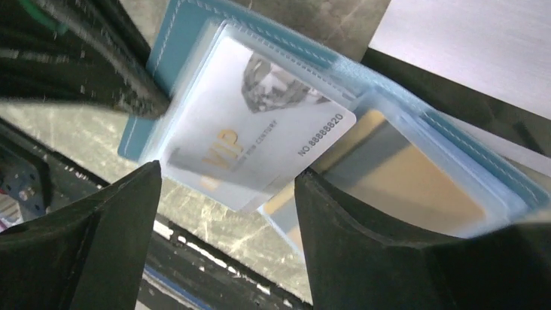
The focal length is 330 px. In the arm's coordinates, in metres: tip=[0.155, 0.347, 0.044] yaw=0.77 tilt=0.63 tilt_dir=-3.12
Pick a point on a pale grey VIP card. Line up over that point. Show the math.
Pale grey VIP card: pixel (251, 129)
Going straight down, the gripper lands at: (225, 168)
Error right in the image: about 0.018 m
Error up in the image: about 0.029 m
Image right, in the arm's axes = (cos(yaw), sin(yaw)) = (cos(0.77), sin(0.77)) = (0.718, 0.696)
Image up, in the arm's axes = (-sin(yaw), cos(yaw)) = (-0.696, 0.718)
Move = error right * image right + error up * image up = 0.018 * (0.718, 0.696) + 0.029 * (-0.696, 0.718) = (-0.007, 0.033) m
Goal = tip + move = (0.155, 0.347) + (-0.007, 0.033) = (0.148, 0.380) m
Distance to move = sqrt((-0.007)^2 + 0.033^2) = 0.034 m
Lined up to begin with (within 0.02 m)? 0.034 >= 0.02, so no
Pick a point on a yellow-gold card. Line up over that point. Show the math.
Yellow-gold card: pixel (402, 174)
Going straight down, the gripper lands at: (225, 168)
Error right in the image: about 0.071 m
Error up in the image: about 0.014 m
Image right, in the arm's axes = (cos(yaw), sin(yaw)) = (cos(0.77), sin(0.77)) = (0.718, 0.696)
Image up, in the arm's axes = (-sin(yaw), cos(yaw)) = (-0.696, 0.718)
Move = error right * image right + error up * image up = 0.071 * (0.718, 0.696) + 0.014 * (-0.696, 0.718) = (0.041, 0.059) m
Goal = tip + move = (0.155, 0.347) + (0.041, 0.059) = (0.196, 0.406) m
Distance to move = sqrt(0.041^2 + 0.059^2) = 0.072 m
Lined up to begin with (within 0.02 m)? 0.072 >= 0.02, so no
